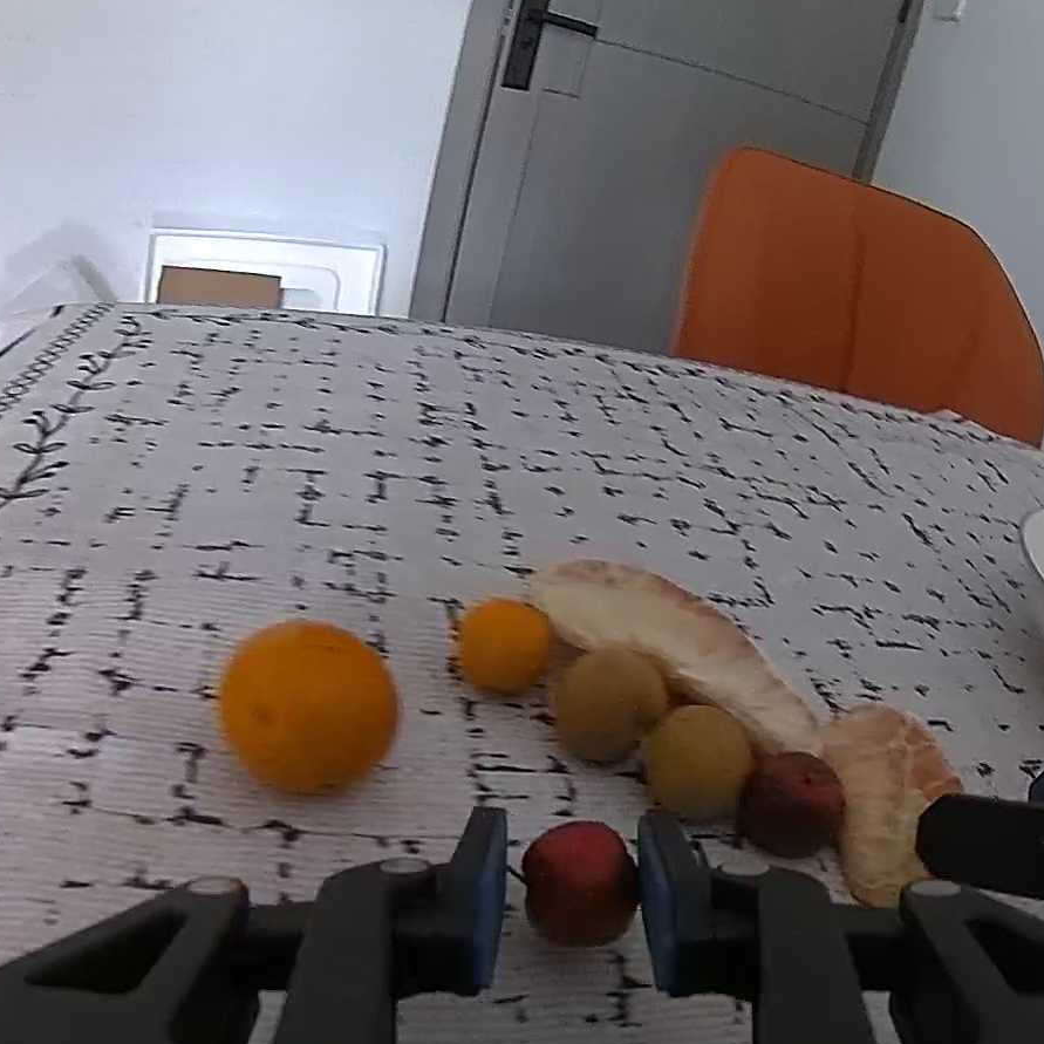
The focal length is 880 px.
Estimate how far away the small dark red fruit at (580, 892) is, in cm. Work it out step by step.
True span: about 2.0 cm
Edges: (580, 821), (580, 946)
Span in the image = 946 - 821 = 125 px
Distance = focal length * true span / span in the image = 880 * 2.0 / 125 = 14.1 cm
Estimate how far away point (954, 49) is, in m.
1.314
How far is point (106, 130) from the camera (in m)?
1.263
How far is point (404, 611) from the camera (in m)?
0.239
